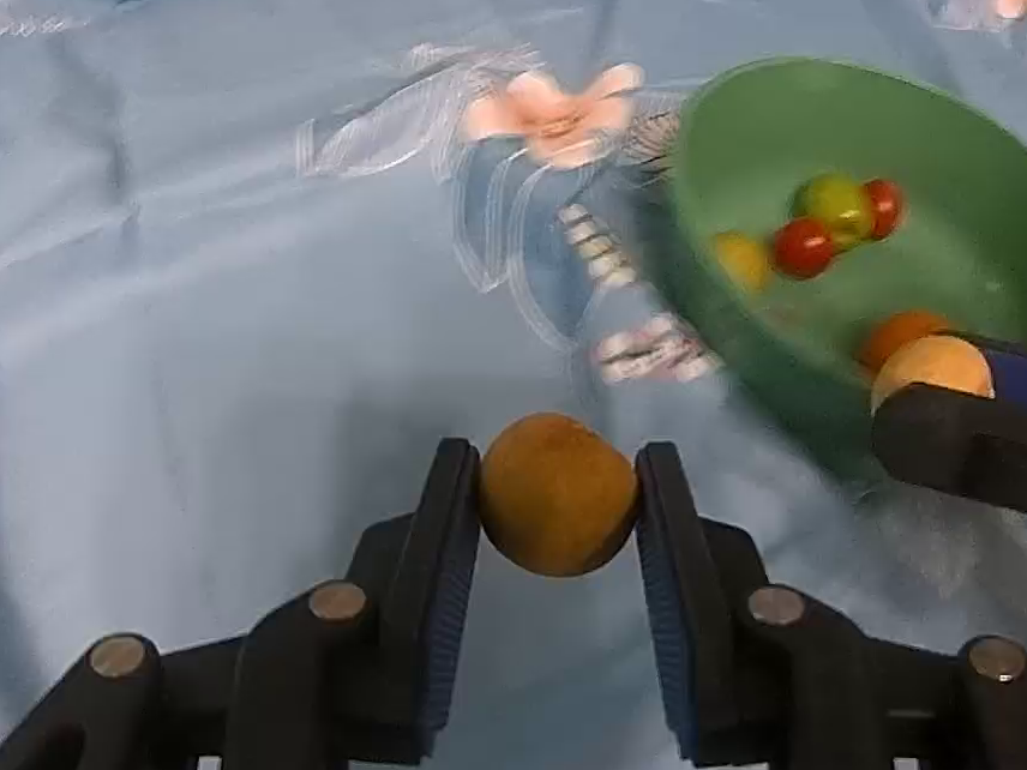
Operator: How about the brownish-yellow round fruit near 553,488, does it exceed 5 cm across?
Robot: no
